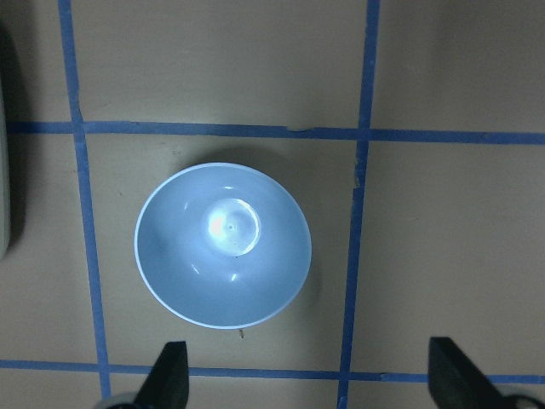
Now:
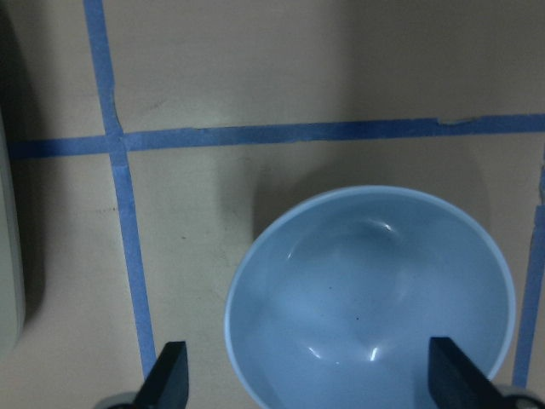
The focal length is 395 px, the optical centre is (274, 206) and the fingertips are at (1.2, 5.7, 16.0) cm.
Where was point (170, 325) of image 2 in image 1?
[110, 255]
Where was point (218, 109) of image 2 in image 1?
[146, 110]
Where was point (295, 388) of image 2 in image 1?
[183, 293]
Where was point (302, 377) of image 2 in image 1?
[190, 289]
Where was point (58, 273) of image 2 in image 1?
[34, 213]
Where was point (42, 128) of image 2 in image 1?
[29, 114]
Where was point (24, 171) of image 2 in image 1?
[16, 142]
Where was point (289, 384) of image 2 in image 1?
[179, 291]
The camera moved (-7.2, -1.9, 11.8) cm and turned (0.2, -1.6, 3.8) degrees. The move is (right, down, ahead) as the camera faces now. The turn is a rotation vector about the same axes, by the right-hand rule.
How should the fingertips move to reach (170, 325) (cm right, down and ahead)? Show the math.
Match in image 1: (110, 255)
Lens distortion: small
With the camera's turn undone = (110, 255) rotated by (-0.2, 1.6, -3.8) degrees = (126, 266)
Disparity in y = 266 - 325 = -59 px
Pixels from centre = 266 - 206 = 60 px
Depth = (focal length * move down - pixels from centre * move ahead) / disparity = (395 * (-1.9) - 60 * 11.8) / (-59) = (-750.5 - 708) / (-59) = -1458.5 / (-59) = 24.7 cm
Right of the camera = (x - centre x) * depth / focal length = (170 - 274) * 24.7 / 395 = -6.5 cm
Down from the camera = (y - centre y) * depth / focal length = (325 - 206) * 24.7 / 395 = 7.4 cm
From the fingertips = (right, down, depth) - fingertips = (-6.5, 7.4, 24.7) - (1.2, 5.7, 16.0) = (-7.7, 1.7, 8.7) cm
Between the fingers? no
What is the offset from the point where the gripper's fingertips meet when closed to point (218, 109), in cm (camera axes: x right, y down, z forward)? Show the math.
Match in image 1: (146, 110)
Lens distortion: small
With the camera's turn undone = (146, 110) rotated by (-0.2, 1.6, -3.8) degrees = (152, 121)
Disparity in x = 152 - 218 = -66 px
Pixels from centre = 152 - 274 = -122 px
Depth = (focal length * move right - pixels from centre * move ahead) / disparity = (395 * (-7.2) - (-122) * 11.8) / (-66) = (-2844 - (-1439.6)) / (-66) = -1404.4 / (-66) = 21.3 cm
Right of the camera = (x - centre x) * depth / focal length = (218 - 274) * 21.3 / 395 = -3.0 cm
Down from the camera = (y - centre y) * depth / focal length = (109 - 206) * 21.3 / 395 = -5.2 cm
From the fingertips = (right, down, depth) - fingertips = (-3.0, -5.2, 21.3) - (1.2, 5.7, 16.0) = (-4.2, -10.9, 5.3) cm
Between the fingers? no
